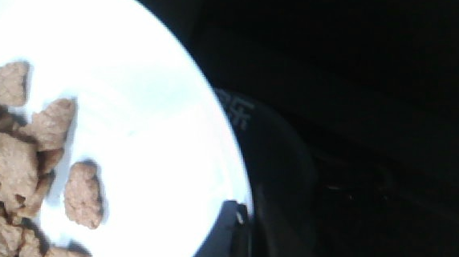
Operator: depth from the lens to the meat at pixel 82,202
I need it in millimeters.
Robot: 150 millimeters
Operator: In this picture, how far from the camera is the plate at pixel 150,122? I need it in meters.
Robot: 0.138 meters
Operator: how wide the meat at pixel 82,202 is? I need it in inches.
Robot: 0.6 inches
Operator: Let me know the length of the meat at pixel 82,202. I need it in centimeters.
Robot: 2.3 centimeters
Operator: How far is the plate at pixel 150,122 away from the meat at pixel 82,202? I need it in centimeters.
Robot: 4.3 centimeters
